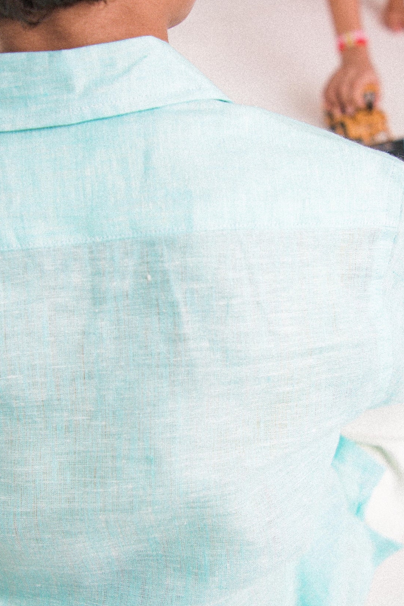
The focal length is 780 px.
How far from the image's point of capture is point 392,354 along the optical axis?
1.71 feet

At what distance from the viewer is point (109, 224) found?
1.50 feet

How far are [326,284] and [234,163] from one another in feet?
0.30

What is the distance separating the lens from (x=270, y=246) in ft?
1.53

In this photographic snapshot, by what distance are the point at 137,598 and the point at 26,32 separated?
0.41 meters

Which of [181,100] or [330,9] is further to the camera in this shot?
[330,9]

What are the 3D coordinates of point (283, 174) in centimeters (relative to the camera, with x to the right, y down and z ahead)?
(5, -8, 47)

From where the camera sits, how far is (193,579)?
566 mm

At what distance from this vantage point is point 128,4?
0.54 meters

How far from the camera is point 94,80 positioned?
0.50 metres

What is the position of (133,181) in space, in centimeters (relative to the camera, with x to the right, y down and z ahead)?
(-4, -7, 46)

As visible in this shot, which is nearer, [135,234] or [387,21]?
[135,234]

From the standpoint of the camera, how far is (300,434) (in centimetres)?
52

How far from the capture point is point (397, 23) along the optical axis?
6.06 feet

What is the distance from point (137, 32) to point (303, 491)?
1.15ft

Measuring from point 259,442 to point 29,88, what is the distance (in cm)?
27

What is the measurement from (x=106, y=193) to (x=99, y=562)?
263 mm

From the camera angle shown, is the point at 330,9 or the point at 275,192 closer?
the point at 275,192

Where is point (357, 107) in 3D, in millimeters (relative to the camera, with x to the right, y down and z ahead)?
(286, -358, 1475)

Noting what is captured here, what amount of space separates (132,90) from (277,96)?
1190 millimetres

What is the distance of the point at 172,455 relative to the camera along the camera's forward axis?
493 mm
